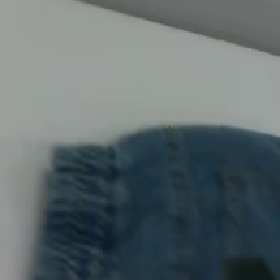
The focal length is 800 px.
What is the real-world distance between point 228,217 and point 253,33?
0.869 ft

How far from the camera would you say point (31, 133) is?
1.856 feet

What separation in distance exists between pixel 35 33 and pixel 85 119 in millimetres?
89

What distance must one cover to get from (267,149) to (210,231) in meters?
0.09

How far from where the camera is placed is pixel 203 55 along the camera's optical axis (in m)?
0.68

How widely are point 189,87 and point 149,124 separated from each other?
0.198ft

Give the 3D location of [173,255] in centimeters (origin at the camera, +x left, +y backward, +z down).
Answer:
(-2.2, -52.0, 7.6)

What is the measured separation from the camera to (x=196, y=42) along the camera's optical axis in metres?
0.69

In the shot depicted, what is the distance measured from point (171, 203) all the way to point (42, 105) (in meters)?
0.12

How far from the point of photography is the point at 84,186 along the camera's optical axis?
0.52 m

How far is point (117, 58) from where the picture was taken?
2.114 feet

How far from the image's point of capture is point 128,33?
0.67m

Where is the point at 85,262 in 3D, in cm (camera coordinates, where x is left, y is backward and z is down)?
(3.4, -49.2, 7.6)

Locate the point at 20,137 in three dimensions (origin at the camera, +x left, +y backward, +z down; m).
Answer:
(0.084, -0.559, -0.002)

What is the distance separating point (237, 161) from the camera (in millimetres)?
588

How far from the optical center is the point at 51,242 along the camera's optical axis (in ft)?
1.63

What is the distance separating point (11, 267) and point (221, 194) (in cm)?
16.1

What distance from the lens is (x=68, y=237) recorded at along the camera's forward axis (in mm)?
500
